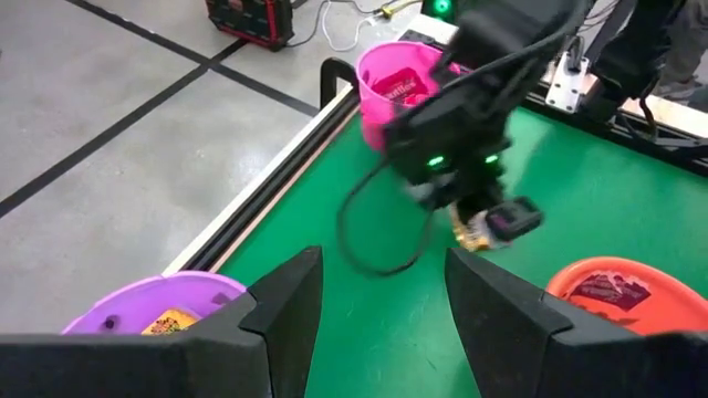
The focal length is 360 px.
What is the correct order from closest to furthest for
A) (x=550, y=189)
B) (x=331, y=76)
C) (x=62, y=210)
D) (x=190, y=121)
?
(x=550, y=189) < (x=331, y=76) < (x=62, y=210) < (x=190, y=121)

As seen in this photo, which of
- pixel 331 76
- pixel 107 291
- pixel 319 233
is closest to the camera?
pixel 319 233

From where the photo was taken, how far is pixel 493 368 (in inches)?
3.06

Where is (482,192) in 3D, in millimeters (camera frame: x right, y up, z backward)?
(140, 10, -396)

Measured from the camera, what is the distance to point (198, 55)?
2.056m

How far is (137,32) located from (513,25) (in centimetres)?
254.7

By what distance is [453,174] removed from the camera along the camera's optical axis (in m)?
0.370

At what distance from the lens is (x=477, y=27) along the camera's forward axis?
0.279 metres

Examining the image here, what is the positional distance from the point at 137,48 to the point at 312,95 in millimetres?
1108

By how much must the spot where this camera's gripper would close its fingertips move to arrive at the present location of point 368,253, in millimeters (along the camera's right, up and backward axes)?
(6, -47, -349)

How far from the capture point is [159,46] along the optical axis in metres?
2.084

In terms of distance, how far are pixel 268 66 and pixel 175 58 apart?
0.537m

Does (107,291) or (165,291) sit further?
(107,291)

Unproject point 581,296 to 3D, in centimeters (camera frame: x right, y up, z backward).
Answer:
(22.3, -9.4, -35.2)

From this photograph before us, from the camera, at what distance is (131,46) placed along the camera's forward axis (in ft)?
6.788

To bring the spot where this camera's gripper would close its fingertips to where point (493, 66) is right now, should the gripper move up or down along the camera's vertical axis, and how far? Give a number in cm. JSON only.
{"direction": "up", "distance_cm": 12.3}

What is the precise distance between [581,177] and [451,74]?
1.200 feet

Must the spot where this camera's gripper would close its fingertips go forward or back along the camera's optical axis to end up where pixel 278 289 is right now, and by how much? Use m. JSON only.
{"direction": "back", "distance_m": 0.034}

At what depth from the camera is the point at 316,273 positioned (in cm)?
9.2

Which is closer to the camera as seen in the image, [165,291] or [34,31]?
[165,291]

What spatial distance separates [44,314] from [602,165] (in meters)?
1.645

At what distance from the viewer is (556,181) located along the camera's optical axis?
0.546m

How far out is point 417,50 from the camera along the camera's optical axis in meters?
0.519

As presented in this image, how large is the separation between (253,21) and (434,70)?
2.015 metres

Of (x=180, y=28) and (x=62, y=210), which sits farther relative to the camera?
(x=180, y=28)

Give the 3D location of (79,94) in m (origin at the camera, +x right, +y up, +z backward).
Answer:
(-1.424, 0.553, -1.821)

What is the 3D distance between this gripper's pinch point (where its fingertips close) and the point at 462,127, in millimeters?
230
